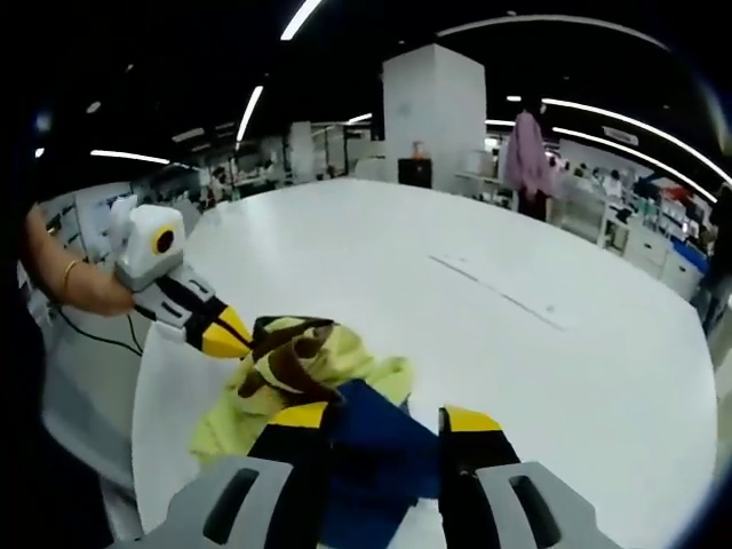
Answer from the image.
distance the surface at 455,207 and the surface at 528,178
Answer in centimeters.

Close to 95.6 centimeters.

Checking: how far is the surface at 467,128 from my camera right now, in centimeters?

Estimated at 243.9 centimeters.

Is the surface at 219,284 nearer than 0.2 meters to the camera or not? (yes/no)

No.

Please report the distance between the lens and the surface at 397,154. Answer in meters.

That's 2.826 meters.

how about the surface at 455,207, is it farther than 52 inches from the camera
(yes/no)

No.

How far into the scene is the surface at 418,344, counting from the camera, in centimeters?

About 27.4 centimeters.

